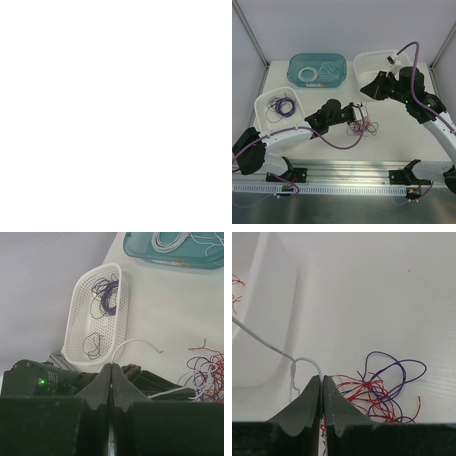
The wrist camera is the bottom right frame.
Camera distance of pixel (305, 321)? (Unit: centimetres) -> Depth: 44.1 centimetres.
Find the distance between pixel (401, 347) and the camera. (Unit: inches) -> It's about 14.0 inches away.
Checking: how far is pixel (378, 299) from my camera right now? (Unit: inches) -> Maybe 15.9 inches.
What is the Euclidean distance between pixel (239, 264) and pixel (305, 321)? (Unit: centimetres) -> Estimated: 24.6 centimetres.
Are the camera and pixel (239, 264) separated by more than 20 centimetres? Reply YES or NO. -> YES.
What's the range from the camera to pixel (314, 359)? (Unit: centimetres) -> Depth: 39.9 centimetres.
